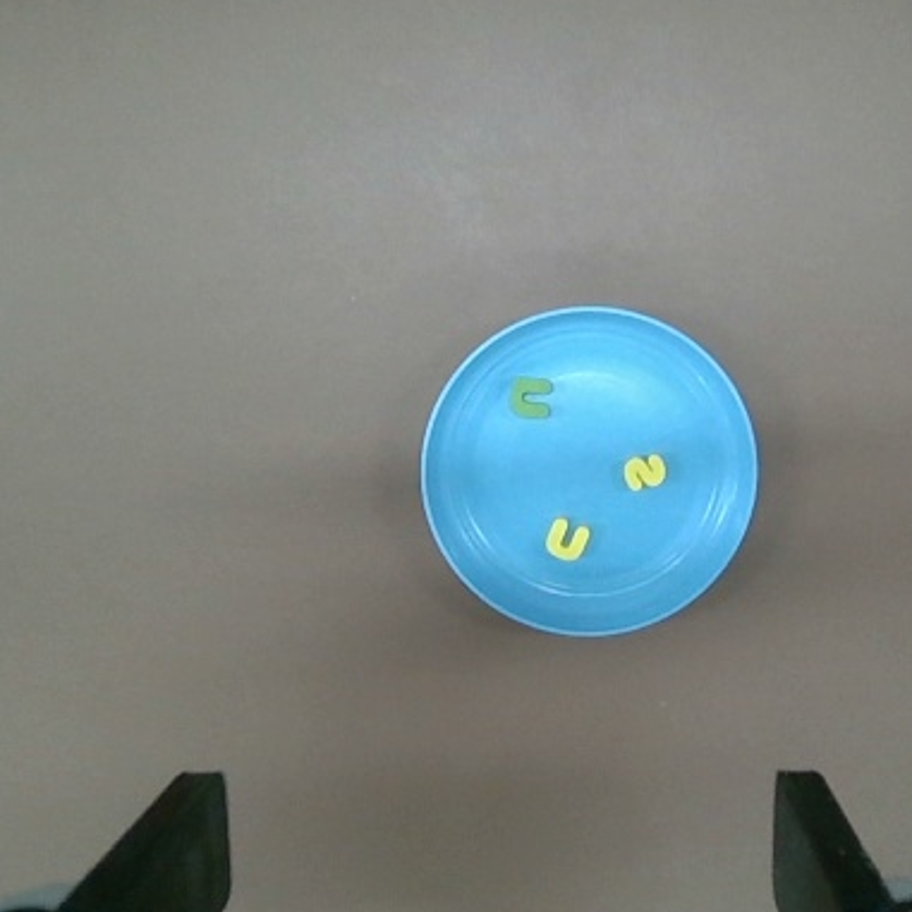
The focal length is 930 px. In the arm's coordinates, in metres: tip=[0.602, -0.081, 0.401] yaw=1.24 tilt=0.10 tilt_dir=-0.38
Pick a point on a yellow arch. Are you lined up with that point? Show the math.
Yellow arch: at (566, 542)
Going straight down, the gripper lands at: (548, 419)
Gap right in the picture ≈ 0.008 m
Gap up in the picture ≈ -0.076 m
Picture right, in the arm's axes = (cos(yaw), sin(yaw)) = (cos(1.24), sin(1.24)) = (0.325, 0.946)
Picture up, in the arm's axes = (-sin(yaw), cos(yaw)) = (-0.946, 0.325)
Move = gap right * picture right + gap up * picture up = 0.008 * (0.325, 0.946) + (-0.076) * (-0.946, 0.325) = (0.074, -0.017) m
Target = tip + move = (0.602, -0.081) + (0.074, -0.017) = (0.676, -0.098) m
Length of the move = sqrt(0.074^2 + (-0.017)^2) = 0.076 m
Lined up (within 0.02 m)? 0.076 >= 0.02, so no
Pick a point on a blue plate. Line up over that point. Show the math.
Blue plate: at (604, 372)
Going straight down, the gripper lands at: (548, 419)
Gap right in the picture ≈ 0.034 m
Gap up in the picture ≈ 0.028 m
Picture right, in the arm's axes = (cos(yaw), sin(yaw)) = (cos(1.24), sin(1.24)) = (0.325, 0.946)
Picture up, in the arm's axes = (-sin(yaw), cos(yaw)) = (-0.946, 0.325)
Move = gap right * picture right + gap up * picture up = 0.034 * (0.325, 0.946) + 0.028 * (-0.946, 0.325) = (-0.015, 0.041) m
Target = tip + move = (0.602, -0.081) + (-0.015, 0.041) = (0.587, -0.040) m
Length of the move = sqrt((-0.015)^2 + 0.041^2) = 0.044 m
Lined up to begin with (within 0.02 m)? 0.044 >= 0.02, so no
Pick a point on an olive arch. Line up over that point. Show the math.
Olive arch: at (534, 400)
Going straight down, the gripper lands at: (548, 419)
Gap right in the picture ≈ -0.008 m
Gap up in the picture ≈ 0.011 m
Picture right, in the arm's axes = (cos(yaw), sin(yaw)) = (cos(1.24), sin(1.24)) = (0.325, 0.946)
Picture up, in the arm's axes = (-sin(yaw), cos(yaw)) = (-0.946, 0.325)
Move = gap right * picture right + gap up * picture up = -0.008 * (0.325, 0.946) + 0.011 * (-0.946, 0.325) = (-0.013, -0.004) m
Target = tip + move = (0.602, -0.081) + (-0.013, -0.004) = (0.589, -0.085) m
Length of the move = sqrt((-0.013)^2 + (-0.004)^2) = 0.014 m
Lined up to begin with (within 0.02 m)? 0.014 < 0.02, so yes
